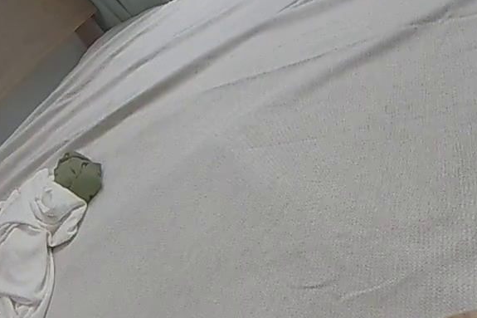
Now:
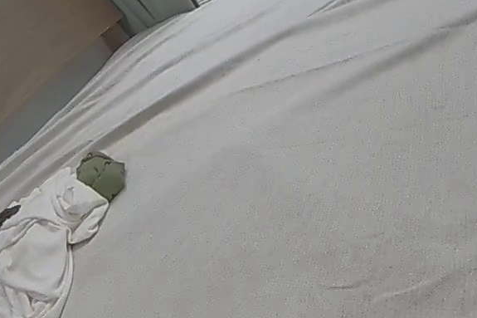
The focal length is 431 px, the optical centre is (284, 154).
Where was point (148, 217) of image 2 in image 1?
[124, 219]
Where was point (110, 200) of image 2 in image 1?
[88, 202]
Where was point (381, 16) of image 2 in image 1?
[351, 11]
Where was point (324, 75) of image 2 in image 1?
[295, 72]
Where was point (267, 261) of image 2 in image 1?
[241, 261]
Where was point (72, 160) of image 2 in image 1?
[49, 161]
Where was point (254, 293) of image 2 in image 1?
[228, 293]
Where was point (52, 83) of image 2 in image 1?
[27, 81]
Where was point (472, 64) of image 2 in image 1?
[438, 61]
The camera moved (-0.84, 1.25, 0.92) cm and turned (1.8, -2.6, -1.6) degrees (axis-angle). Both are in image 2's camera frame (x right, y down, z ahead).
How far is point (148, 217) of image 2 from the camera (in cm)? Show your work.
In image 1: (124, 219)
Lens distortion: too large to triangulate
Estimated depth ≈ 45.9 cm
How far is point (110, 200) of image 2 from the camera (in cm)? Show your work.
In image 1: (88, 202)
Lens distortion: too large to triangulate
Estimated depth ≈ 54.2 cm
